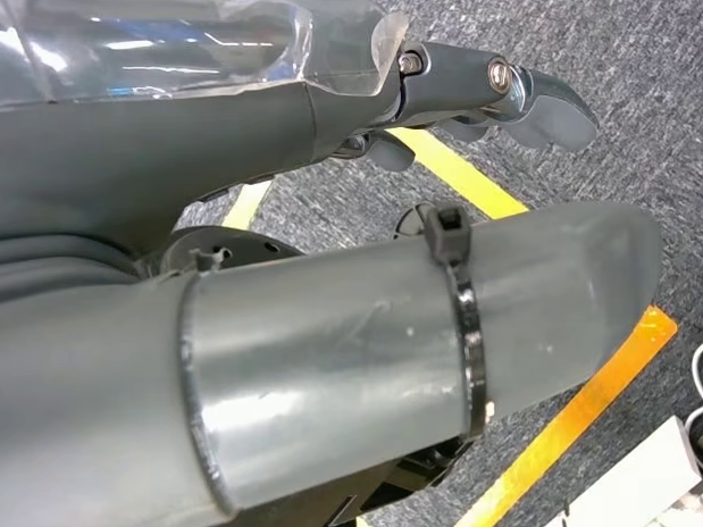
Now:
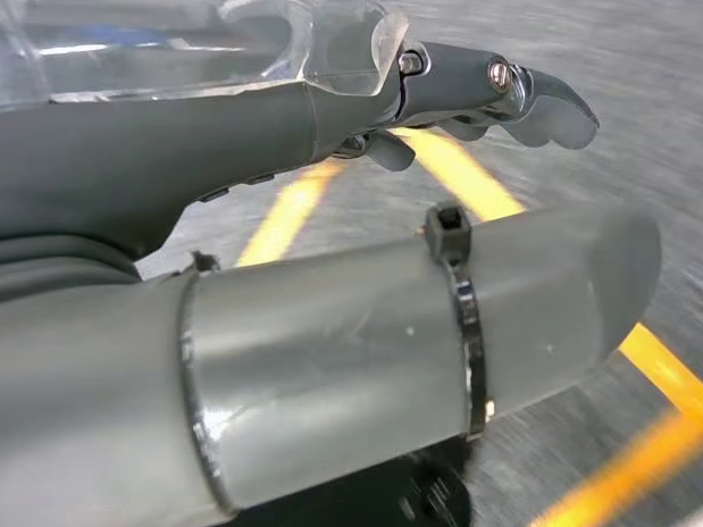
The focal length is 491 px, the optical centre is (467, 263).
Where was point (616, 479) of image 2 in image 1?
[584, 402]
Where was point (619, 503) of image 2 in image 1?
[589, 423]
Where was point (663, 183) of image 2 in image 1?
[604, 131]
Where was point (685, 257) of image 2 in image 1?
[627, 195]
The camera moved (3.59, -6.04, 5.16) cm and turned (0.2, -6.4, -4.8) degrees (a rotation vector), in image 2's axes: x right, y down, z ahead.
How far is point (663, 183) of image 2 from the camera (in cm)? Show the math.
Match in image 1: (604, 131)
Lens distortion: small
Without the rotation = (604, 131) rotated by (-0.2, 6.4, 4.8) degrees = (676, 142)
Disparity in y = 142 - 183 = -41 px
Pixels from centre = 142 - 263 = -121 px
Depth = (focal length * move down - pixels from centre * move ahead) / disparity = (491 * (-6.04) - (-121) * 5.16) / (-41) = (-2965.64 - (-624.36)) / (-41) = -2341.28 / (-41) = 57.1 cm
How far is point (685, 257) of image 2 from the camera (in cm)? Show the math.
Match in image 1: (627, 195)
Lens distortion: small
Without the rotation = (627, 195) rotated by (-0.2, 6.4, 4.8) degrees = (695, 210)
Disparity in y = 210 - 257 = -47 px
Pixels from centre = 210 - 263 = -53 px
Depth = (focal length * move down - pixels from centre * move ahead) / disparity = (491 * (-6.04) - (-53) * 5.16) / (-47) = (-2965.64 - (-273.48)) / (-47) = -2692.16 / (-47) = 57.3 cm
